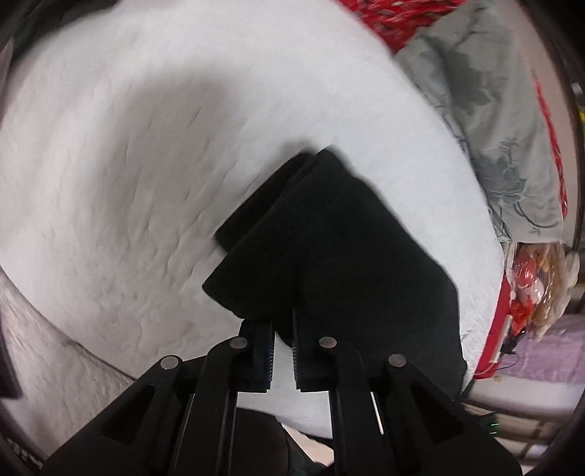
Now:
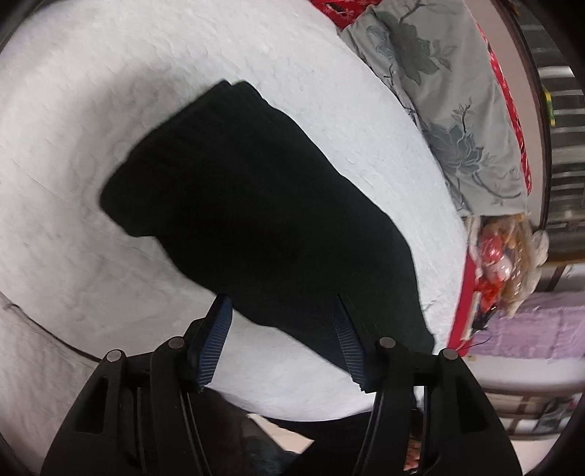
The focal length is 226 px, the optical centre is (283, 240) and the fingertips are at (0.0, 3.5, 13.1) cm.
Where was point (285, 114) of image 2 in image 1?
[364, 178]
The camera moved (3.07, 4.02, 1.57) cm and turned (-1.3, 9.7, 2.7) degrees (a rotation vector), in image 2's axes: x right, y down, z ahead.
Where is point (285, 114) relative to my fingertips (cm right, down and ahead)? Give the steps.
Match in image 1: (364, 178)
Lens distortion: too large to triangulate
Depth by eye ≈ 15.2 cm
Right of the camera ≈ 0.2 cm
Down from the camera ≈ -9.5 cm
Offset = (right, down, depth) - fingertips = (0.2, -9.5, 15.2) - (0.0, 3.5, 13.1) = (0.2, -13.0, 2.1) cm
Between the fingers? no
